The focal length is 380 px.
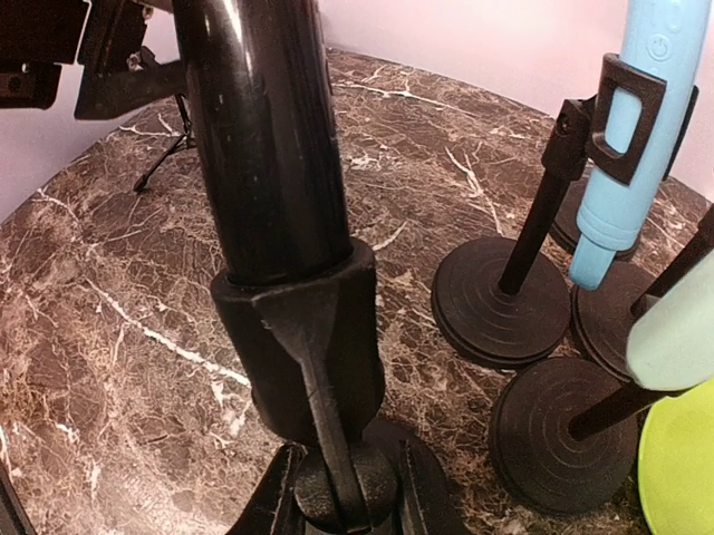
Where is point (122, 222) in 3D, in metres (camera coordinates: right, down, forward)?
(-0.244, -0.050, 0.365)

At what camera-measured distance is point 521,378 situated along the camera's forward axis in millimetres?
227

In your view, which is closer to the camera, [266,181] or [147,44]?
[266,181]

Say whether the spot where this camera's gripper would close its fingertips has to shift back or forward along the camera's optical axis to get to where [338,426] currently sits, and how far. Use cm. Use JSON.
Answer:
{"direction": "back", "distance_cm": 2.0}

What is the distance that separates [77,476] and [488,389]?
1.021ft

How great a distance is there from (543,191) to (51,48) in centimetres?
24.2

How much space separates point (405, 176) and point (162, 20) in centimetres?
51.4

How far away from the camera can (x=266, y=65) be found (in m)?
0.061

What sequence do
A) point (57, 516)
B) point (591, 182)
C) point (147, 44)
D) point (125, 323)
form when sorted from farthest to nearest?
point (147, 44) > point (125, 323) > point (57, 516) > point (591, 182)

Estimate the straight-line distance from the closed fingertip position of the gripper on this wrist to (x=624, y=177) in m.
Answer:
0.143

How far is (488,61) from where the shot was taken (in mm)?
470

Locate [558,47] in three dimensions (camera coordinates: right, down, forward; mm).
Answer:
(274, -286, 385)

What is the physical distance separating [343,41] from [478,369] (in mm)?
596

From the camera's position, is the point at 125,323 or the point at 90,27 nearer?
the point at 90,27

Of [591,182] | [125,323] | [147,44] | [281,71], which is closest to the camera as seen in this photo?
[281,71]

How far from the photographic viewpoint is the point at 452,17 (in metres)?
0.451

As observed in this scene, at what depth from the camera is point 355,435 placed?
8.4cm

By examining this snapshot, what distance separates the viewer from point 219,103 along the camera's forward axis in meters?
0.063

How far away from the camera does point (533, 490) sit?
0.183 m

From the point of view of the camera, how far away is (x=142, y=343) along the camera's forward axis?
27.7 cm

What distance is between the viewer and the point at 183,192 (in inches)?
15.09

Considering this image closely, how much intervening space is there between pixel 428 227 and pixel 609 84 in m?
0.221

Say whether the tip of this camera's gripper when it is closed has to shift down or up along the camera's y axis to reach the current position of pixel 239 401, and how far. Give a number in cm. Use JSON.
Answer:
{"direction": "down", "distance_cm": 4.1}

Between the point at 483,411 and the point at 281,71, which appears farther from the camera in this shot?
the point at 483,411

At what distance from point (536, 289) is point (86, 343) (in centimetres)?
37.4

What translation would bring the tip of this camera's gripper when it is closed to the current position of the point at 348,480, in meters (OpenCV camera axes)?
(0.000, -0.008, -0.024)

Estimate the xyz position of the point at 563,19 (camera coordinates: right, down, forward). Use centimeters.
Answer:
(27.1, -31.1, 35.3)
